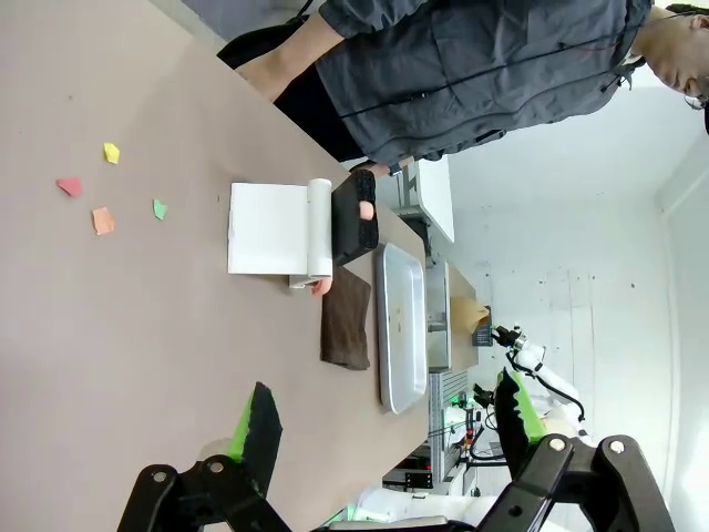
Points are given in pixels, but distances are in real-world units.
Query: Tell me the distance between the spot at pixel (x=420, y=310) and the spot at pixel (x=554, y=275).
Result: 346.9cm
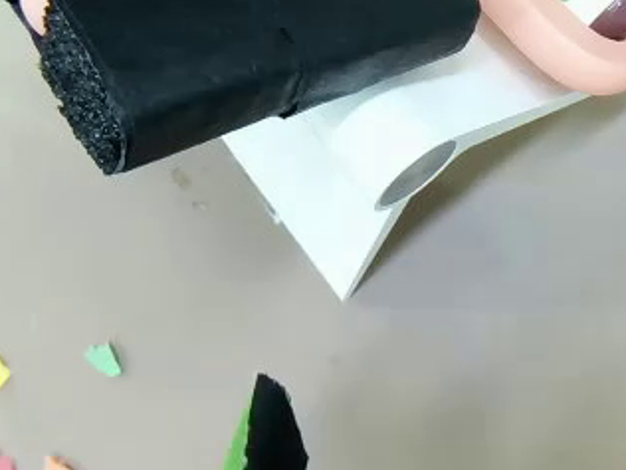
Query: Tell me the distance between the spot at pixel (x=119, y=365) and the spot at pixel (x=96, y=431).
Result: 3.2cm
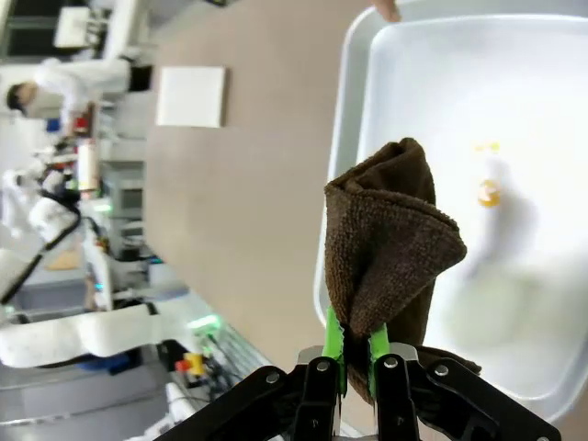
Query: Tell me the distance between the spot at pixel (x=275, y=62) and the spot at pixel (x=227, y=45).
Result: 16.2cm
